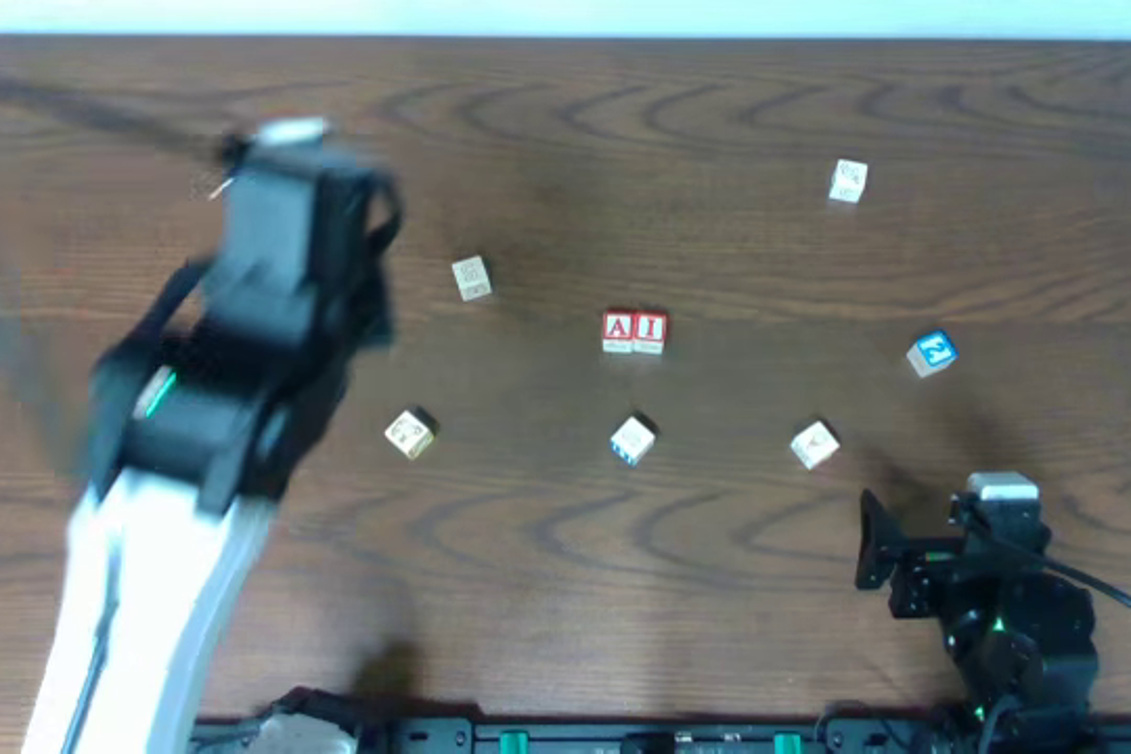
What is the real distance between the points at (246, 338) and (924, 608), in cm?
53.8
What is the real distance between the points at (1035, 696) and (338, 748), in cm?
45.6
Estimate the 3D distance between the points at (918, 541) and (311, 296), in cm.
48.6
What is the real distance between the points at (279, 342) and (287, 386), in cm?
3.9
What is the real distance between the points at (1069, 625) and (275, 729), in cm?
51.9
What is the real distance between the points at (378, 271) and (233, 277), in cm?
13.6
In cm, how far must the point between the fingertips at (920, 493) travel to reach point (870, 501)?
5.9
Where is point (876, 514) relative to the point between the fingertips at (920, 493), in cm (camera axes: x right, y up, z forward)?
-5.0, -1.0, -5.2
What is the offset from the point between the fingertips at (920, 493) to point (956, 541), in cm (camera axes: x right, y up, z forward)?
0.2, -2.6, -8.1
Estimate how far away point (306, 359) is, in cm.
43.6
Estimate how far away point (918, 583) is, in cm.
71.1
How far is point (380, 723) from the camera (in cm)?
72.3
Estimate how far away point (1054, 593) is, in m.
0.606
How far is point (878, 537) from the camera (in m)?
0.715
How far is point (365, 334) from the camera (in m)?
0.572
